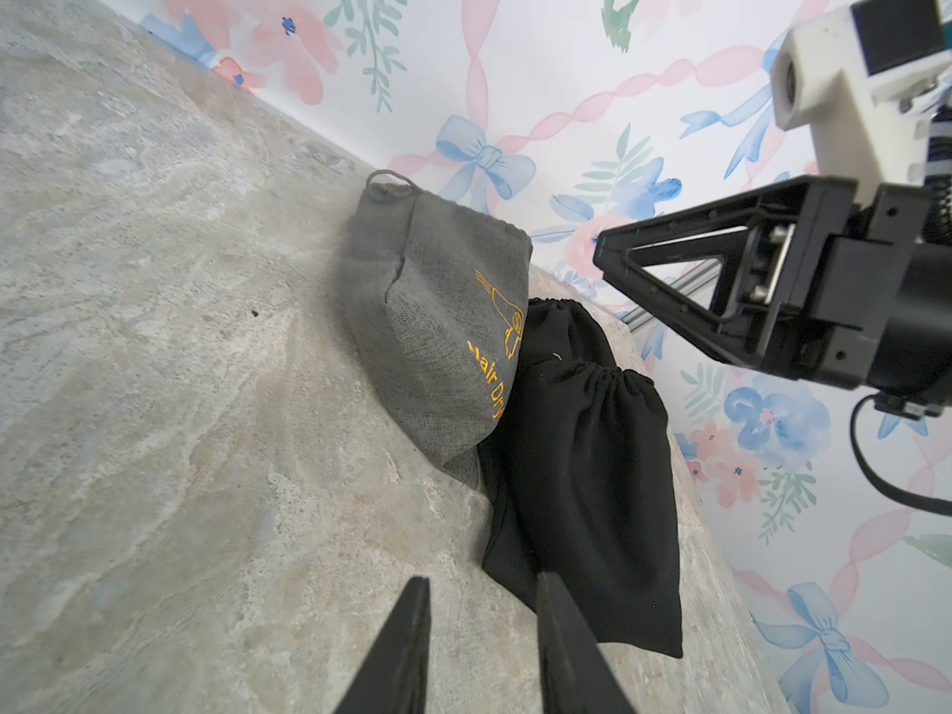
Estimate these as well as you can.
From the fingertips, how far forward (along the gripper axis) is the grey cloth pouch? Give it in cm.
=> 24.3 cm
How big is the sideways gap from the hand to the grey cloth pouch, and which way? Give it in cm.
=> Left: 3.8 cm
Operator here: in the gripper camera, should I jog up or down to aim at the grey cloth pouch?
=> Up
